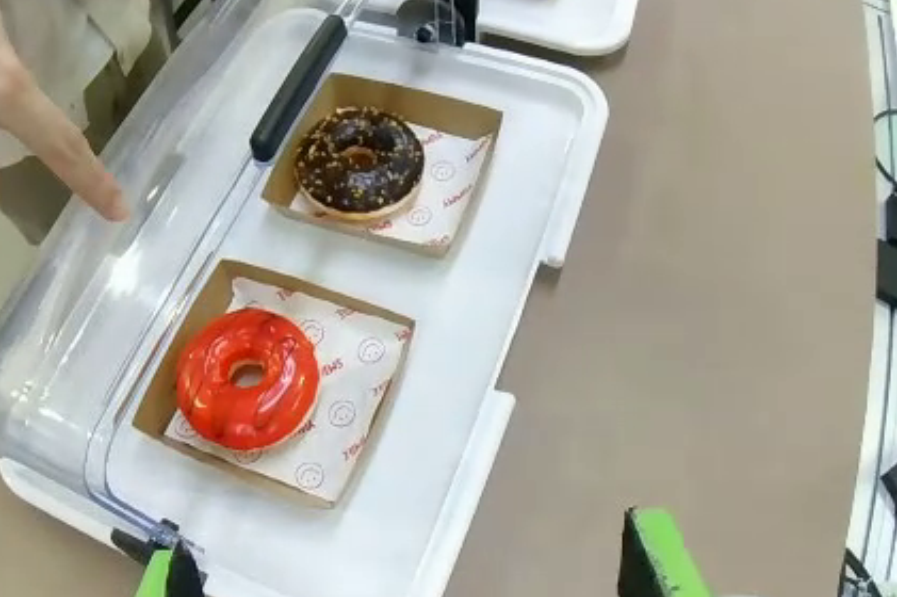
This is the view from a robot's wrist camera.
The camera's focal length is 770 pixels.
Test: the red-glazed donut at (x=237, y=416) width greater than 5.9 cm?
Yes
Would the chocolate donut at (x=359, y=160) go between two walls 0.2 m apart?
Yes
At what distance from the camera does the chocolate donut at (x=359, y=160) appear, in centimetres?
55.3 cm
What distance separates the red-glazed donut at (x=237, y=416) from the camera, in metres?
0.454 m
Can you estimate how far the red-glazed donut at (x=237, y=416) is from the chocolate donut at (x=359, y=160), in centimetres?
21.3 cm
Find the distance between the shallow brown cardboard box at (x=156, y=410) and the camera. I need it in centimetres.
48.0 cm
